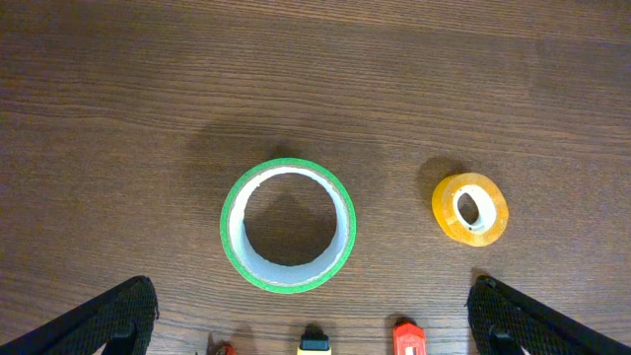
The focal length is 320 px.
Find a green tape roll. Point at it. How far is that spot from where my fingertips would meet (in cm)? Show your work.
Where the fingertips would meet: at (312, 291), depth ≈ 9.5 cm
Green tape roll: at (281, 279), depth ≈ 21.7 cm
Ahead = object depth - fingertip depth = 21.7 - 9.5 = 12.2 cm
Right of the fingertips ≈ -2.2 cm
Down from the fingertips ≈ 3.5 cm
Distance = sqrt(ahead^2 + right^2 + down^2) = sqrt(12.2^2 + (-2.2)^2 + 3.5^2) = 12.9 cm
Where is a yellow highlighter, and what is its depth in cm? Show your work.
Location: (314, 340)
Edge pixels: (301, 339), (327, 339)
Size in pixels = 327 - 301 = 26 px
True size ≈ 2.1 cm
Depth = focal length * true size / size in pixels = 320 * 2.1 / 26 = 25.8 cm
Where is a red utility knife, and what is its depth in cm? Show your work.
Location: (408, 333)
Edge pixels: (393, 338), (425, 338)
Size in pixels = 425 - 393 = 32 px
True size ≈ 2.5 cm
Depth = focal length * true size / size in pixels = 320 * 2.5 / 32 = 25.0 cm
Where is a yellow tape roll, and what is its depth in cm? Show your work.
Location: (480, 233)
Edge pixels: (454, 176), (488, 244)
Size in pixels = sqrt((488 - 454)^2 + (244 - 176)^2) = 76 px
True size ≈ 5.9 cm
Depth = focal length * true size / size in pixels = 320 * 5.9 / 76 = 24.8 cm
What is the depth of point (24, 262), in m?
0.251
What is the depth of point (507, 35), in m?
0.279
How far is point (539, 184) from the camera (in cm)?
27.2
